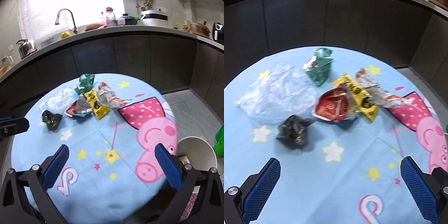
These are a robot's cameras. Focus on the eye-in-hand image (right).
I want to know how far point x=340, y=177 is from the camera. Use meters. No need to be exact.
0.22 m
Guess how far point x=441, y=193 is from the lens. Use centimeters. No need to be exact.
6 cm
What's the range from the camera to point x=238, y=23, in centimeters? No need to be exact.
53 cm
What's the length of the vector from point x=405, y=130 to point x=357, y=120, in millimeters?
107 mm
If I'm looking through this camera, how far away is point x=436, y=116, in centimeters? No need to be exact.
33 cm
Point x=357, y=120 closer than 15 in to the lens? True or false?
true
